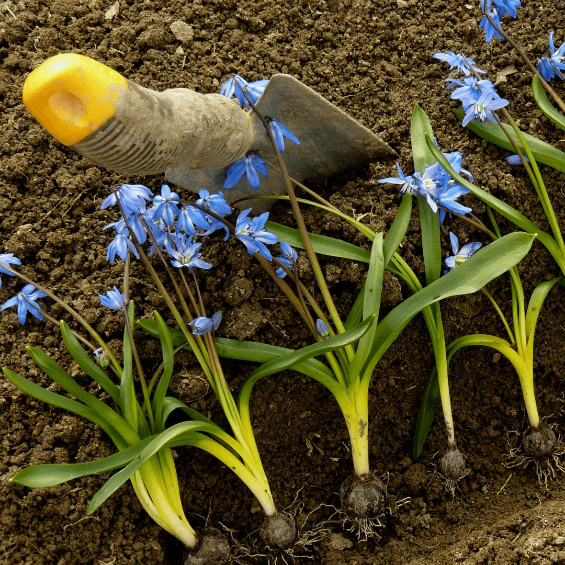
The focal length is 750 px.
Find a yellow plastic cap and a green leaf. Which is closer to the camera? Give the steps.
Yellow plastic cap: pixel (71, 96), depth ≈ 33.6 cm
Green leaf: pixel (239, 348), depth ≈ 44.8 cm
Depths: 33.6 < 44.8
Closer: yellow plastic cap
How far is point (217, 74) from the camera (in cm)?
54.1
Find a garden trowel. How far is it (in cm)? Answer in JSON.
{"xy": [192, 127], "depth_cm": 39.2}
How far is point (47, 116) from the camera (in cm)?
33.5
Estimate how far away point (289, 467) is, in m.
0.469
